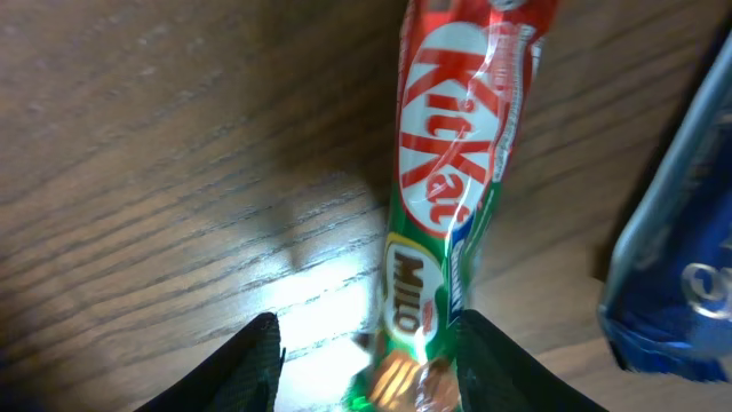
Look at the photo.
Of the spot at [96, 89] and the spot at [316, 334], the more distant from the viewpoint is the spot at [316, 334].
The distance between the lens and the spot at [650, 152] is 10 cm.
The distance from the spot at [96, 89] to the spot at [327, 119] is 6 cm.
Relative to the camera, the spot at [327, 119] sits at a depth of 10 cm.
